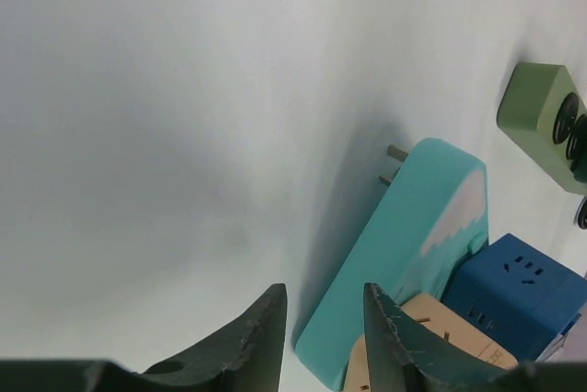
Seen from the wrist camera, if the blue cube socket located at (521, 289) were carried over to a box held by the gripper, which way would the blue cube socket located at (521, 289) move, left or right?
Left

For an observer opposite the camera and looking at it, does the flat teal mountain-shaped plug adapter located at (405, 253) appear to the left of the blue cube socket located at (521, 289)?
No

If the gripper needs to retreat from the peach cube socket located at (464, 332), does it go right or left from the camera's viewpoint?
Left

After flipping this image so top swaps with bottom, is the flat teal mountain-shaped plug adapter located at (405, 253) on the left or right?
Right

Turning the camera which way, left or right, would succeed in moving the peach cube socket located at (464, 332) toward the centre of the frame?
Right

